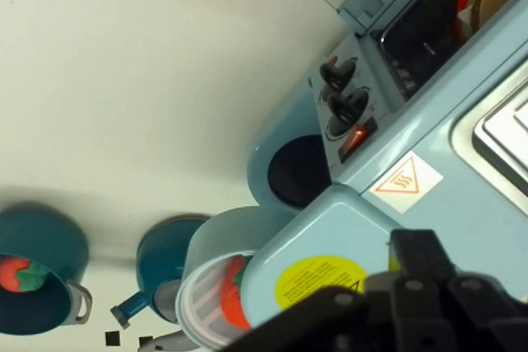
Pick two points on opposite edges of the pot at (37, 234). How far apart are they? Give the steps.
Real size: about 13.6 cm
Edge pixels: (8, 334), (20, 203)
Size in the image = sqrt((20 - 8)^2 + (334 - 203)^2) = 132 px
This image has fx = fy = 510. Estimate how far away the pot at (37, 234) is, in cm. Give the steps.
Depth = focal length * real size / size in the image = 510 * 13.6 / 132 = 52.5 cm
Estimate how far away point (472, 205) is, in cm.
31.8
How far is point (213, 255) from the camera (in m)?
0.347
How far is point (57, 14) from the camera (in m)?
0.430
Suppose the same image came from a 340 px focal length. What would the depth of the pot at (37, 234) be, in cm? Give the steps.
Depth = focal length * real size / size in the image = 340 * 13.6 / 132 = 35.0 cm
